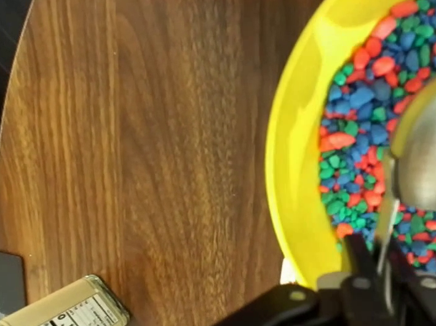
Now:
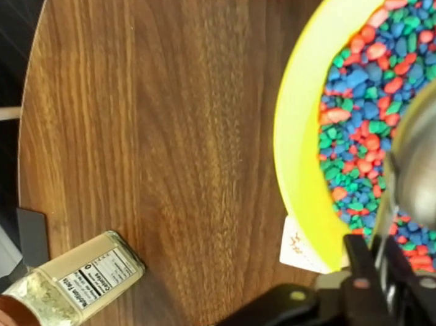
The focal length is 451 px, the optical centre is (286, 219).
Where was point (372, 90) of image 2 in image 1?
[380, 111]
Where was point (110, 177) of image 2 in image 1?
[92, 215]
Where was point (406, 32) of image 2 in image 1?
[418, 43]
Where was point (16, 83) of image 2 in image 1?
hidden
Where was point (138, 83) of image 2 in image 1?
[122, 112]
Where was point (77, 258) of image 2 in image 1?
[49, 307]
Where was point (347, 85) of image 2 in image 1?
[351, 106]
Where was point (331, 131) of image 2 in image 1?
[333, 158]
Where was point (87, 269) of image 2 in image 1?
[60, 320]
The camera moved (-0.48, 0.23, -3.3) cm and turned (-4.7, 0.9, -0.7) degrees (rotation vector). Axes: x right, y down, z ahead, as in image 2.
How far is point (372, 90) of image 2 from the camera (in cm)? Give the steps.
Match in image 1: (380, 111)
Lens distortion: small
Corrected for the turn = (380, 111) rotated by (4.7, -0.9, 0.7) degrees = (376, 73)
Disparity in y = 73 − 90 = -17 px
Pixels from centre = 73 − 219 = -146 px
Depth = (focal length × move down − pixels from centre × move ahead) / disparity = (451 × 0.23 − (-146) × (-3.3)) / (-17) = (103.73 − 481.8) / (-17) = -378.07 / (-17) = 22.2 cm
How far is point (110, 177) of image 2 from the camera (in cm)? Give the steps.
Match in image 1: (92, 215)
Lens distortion: small
Corrected for the turn = (92, 215) rotated by (4.7, -0.9, 0.7) degrees = (83, 175)
Disparity in x = 83 − 110 = -27 px
Pixels from centre = 83 − 286 = -203 px
Depth = (focal length × move right − pixels from centre × move ahead) / disparity = (451 × (-0.48) − (-203) × (-3.3)) / (-27) = (-216.48 − 669.9) / (-27) = -886.38 / (-27) = 32.8 cm
